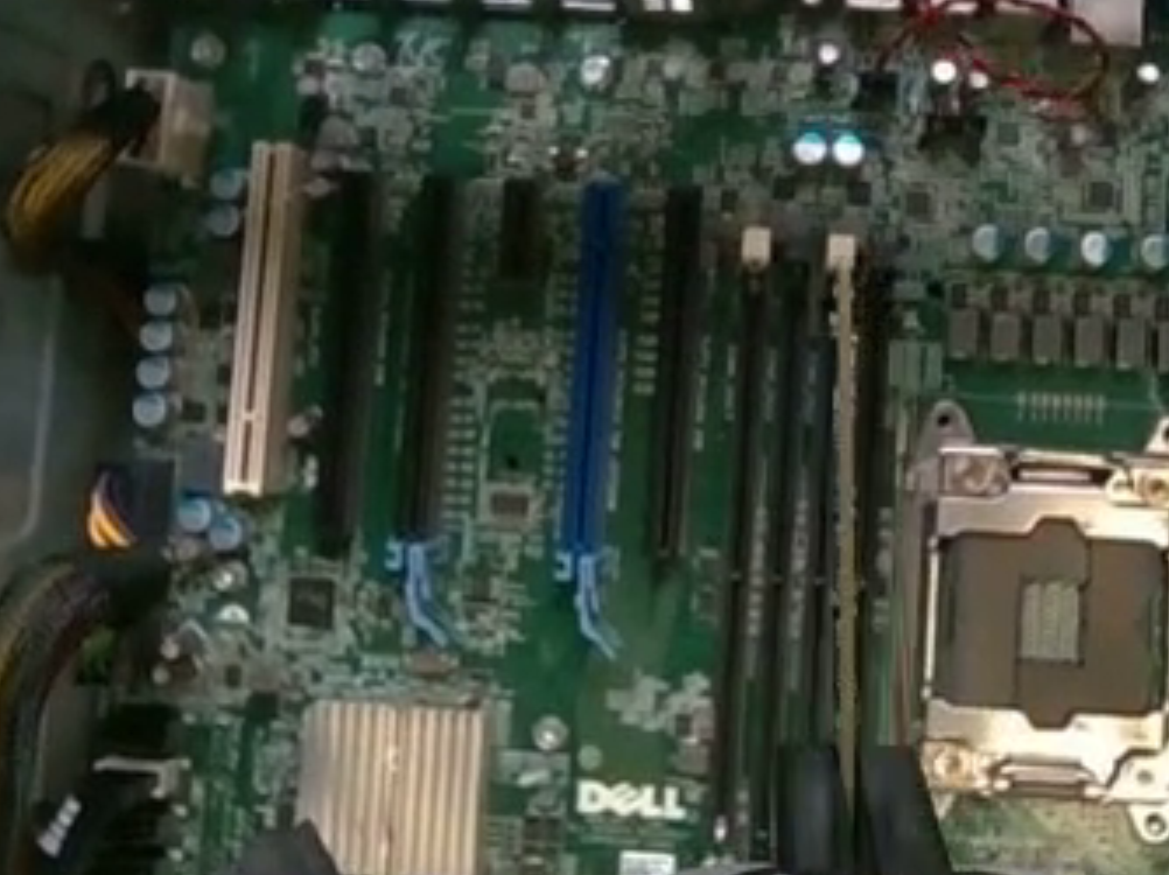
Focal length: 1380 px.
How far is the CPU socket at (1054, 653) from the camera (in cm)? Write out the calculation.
Actual size ≈ 8.3 cm
Opposite edges: (1050, 796), (1061, 453)
Size in pixels = √((1061 − 1050)² + (796 − 453)²) = 343 px
Distance from the camera = focal length × actual size ÷ size in pixels = 1380 × 8.3 ÷ 343 = 33.4 cm
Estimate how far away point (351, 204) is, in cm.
34.7
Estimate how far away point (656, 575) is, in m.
0.342
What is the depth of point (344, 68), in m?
0.353
